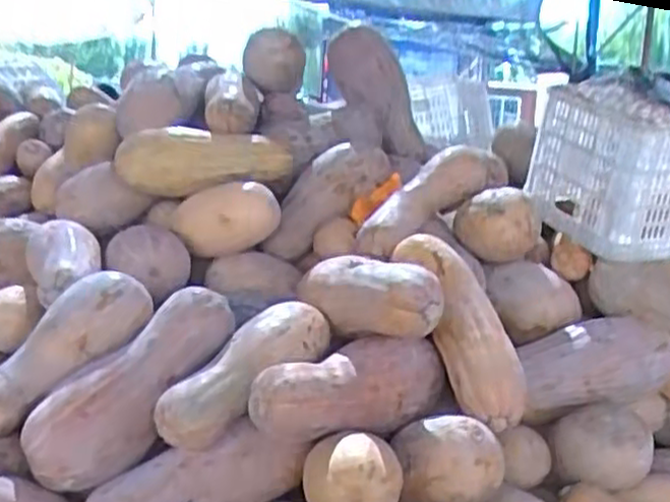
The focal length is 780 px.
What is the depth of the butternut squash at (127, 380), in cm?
122.3
